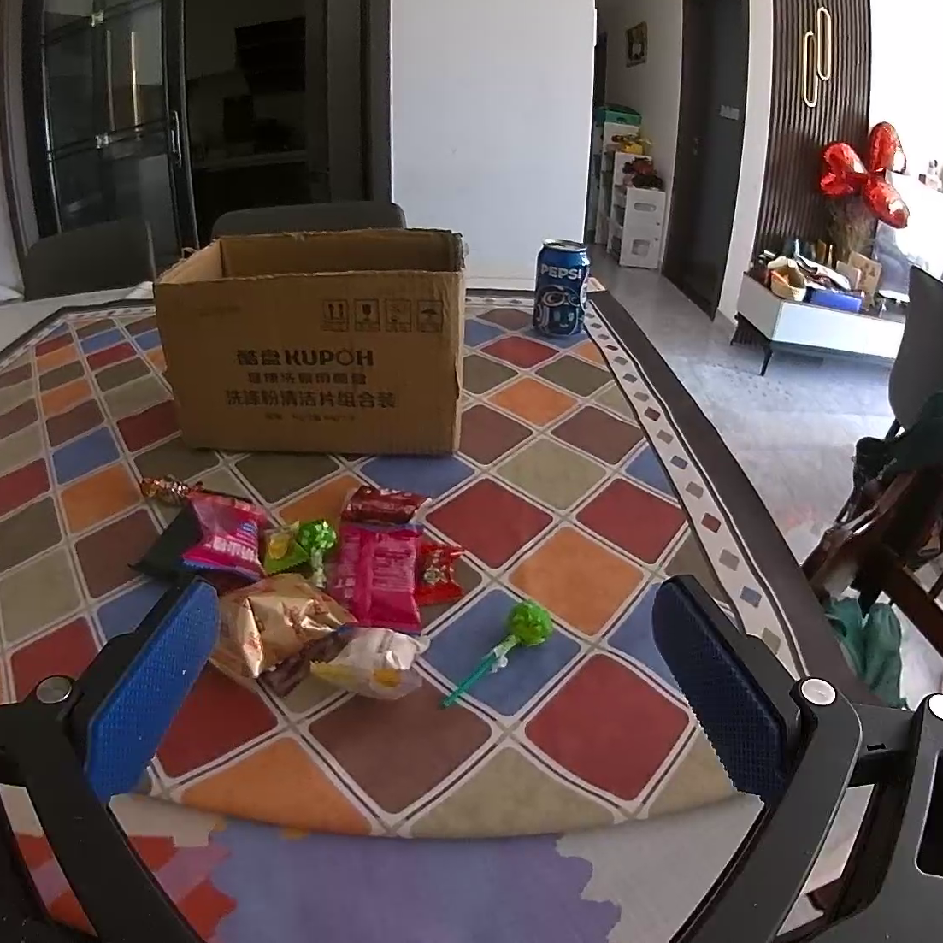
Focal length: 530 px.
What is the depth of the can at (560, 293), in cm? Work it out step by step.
Physical span ≈ 11.5 cm
Opposite edges: (557, 337), (564, 240)
Span in pixels = √((564 − 557)² + (337 − 240)²) = 97 px
Depth = focal length × physical span ÷ span in pixels = 530 × 11.5 ÷ 97 = 62.8 cm
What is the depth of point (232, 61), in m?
2.808
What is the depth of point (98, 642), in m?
0.253
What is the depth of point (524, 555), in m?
0.329
